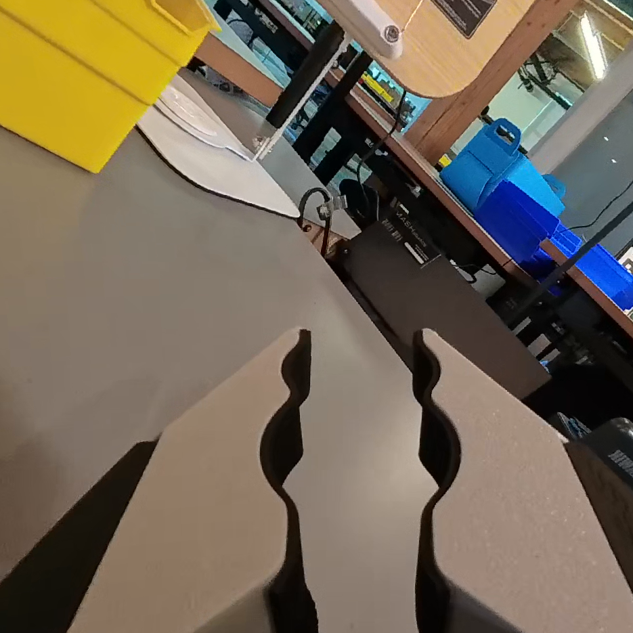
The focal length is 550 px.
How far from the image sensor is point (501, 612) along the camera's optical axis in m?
0.061

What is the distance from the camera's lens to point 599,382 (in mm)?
1702

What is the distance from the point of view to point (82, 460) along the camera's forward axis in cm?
17.1

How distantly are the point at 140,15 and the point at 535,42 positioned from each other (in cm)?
295.8

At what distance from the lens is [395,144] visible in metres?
1.929

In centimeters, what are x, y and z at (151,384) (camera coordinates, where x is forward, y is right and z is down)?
(21.7, -6.3, 2.8)

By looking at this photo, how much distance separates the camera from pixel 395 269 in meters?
0.584

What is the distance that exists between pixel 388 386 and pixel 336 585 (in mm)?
194

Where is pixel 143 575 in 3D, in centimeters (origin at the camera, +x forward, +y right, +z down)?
(7.0, -2.2, 3.5)

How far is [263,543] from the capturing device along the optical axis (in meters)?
0.074

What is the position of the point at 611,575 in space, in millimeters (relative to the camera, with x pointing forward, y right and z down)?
(65, 39, 34)

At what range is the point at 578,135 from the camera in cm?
373.7

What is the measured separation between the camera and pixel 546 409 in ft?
6.171

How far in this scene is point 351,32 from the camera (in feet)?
1.511
